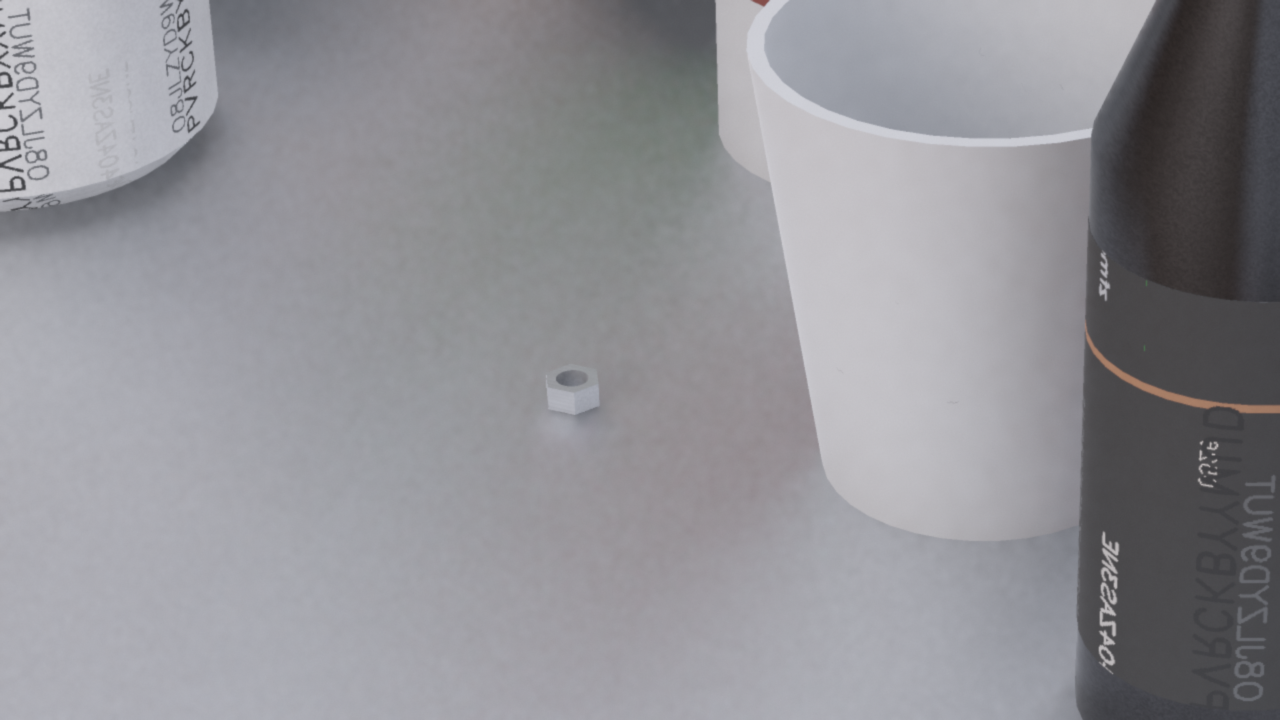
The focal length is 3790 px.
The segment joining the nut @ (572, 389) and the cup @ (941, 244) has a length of 4.1 inches.
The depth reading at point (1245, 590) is 23.1 inches.
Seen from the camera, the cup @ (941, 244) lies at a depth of 24.9 inches.
